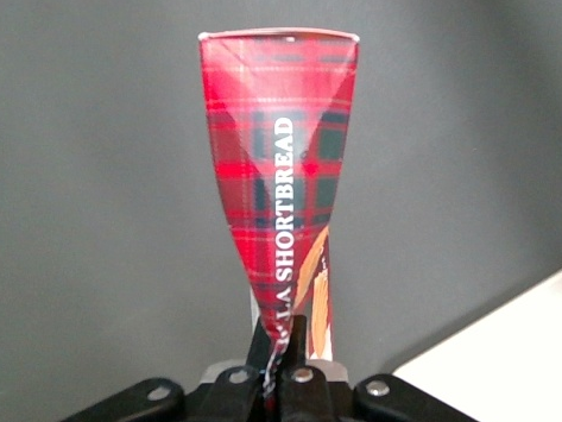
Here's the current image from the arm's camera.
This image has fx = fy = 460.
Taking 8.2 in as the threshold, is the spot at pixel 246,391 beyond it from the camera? No.
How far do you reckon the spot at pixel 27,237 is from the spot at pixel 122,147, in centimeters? About 13.8 cm apart.
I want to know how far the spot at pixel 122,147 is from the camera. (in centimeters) The depth is 48.6 cm.
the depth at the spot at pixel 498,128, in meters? Approximately 0.458 m.
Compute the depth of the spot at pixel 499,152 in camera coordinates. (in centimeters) 46.0 cm or so.
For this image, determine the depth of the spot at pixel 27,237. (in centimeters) About 50.2 cm.
